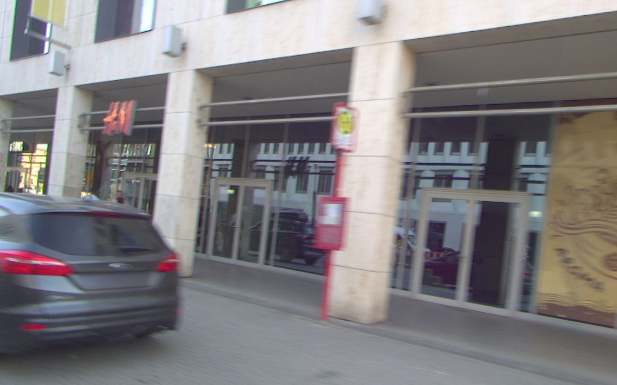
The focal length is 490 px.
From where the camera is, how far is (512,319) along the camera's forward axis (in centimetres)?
897

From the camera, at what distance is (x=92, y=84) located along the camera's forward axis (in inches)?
534

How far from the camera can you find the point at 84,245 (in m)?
4.52

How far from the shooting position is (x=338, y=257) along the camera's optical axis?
7.85m

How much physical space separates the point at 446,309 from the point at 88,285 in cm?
733

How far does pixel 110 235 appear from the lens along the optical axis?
4760 mm

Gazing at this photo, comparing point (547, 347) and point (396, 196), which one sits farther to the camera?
point (396, 196)

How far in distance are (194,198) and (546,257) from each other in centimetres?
737

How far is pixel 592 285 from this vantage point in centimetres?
815

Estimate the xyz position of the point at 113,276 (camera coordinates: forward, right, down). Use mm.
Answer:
(4571, -1716, 738)

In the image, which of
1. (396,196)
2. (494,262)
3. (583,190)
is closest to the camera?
(396,196)

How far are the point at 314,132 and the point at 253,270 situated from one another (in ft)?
14.5

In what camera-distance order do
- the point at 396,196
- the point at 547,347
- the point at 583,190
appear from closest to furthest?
the point at 547,347
the point at 396,196
the point at 583,190

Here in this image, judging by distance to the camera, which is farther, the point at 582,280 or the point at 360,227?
the point at 582,280

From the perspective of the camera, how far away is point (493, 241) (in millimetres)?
12259

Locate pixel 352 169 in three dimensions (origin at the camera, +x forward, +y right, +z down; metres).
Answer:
(7.89, 0.71, -0.34)

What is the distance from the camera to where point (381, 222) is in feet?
24.6

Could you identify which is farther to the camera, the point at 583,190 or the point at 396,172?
the point at 583,190

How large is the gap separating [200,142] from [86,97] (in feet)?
16.9

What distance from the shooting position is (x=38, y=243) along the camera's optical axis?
4.38 meters

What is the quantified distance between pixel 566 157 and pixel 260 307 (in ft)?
20.3

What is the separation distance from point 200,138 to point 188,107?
67cm

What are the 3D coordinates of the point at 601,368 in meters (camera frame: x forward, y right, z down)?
(5.72, 3.79, 2.18)
